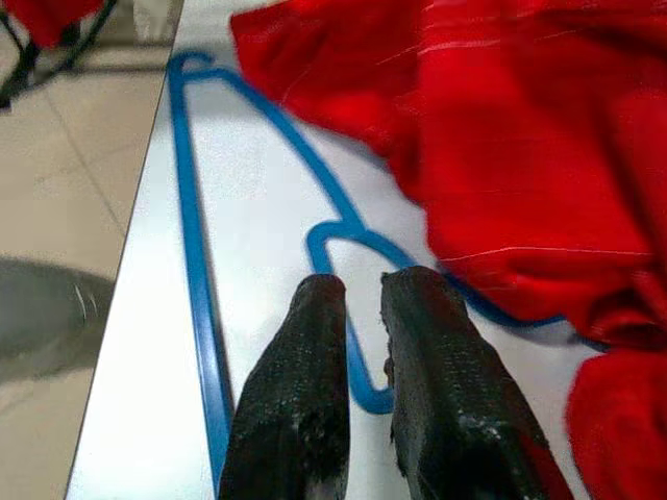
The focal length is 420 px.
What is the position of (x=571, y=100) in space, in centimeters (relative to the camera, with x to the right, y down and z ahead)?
(7.4, -4.5, 12.6)

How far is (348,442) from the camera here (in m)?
0.064

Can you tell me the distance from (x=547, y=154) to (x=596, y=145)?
1.4cm

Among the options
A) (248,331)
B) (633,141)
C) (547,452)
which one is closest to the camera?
(547,452)

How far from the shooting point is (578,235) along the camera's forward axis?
0.406 feet

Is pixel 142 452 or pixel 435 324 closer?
pixel 435 324

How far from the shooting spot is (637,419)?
10.9 centimetres

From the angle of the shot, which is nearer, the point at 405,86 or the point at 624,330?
the point at 624,330

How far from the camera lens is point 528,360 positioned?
0.142 meters

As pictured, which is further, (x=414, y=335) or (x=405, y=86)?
(x=405, y=86)

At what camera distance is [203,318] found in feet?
0.492

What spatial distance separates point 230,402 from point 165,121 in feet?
0.486

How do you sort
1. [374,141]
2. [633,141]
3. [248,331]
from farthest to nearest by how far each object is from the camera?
[374,141] > [248,331] > [633,141]

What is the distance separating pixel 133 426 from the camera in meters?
0.131

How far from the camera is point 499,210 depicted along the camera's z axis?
13.6cm

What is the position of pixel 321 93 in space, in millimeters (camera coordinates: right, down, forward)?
(-5, -73, 198)

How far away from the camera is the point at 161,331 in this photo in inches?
5.86

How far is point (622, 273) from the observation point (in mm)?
121

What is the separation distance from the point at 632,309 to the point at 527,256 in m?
0.036

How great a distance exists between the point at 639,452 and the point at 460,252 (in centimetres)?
7.0

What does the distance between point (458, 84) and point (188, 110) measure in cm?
14.0

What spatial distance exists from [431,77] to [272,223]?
84mm

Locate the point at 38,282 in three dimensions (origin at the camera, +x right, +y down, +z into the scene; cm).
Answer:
(-23.7, 2.9, 33.4)
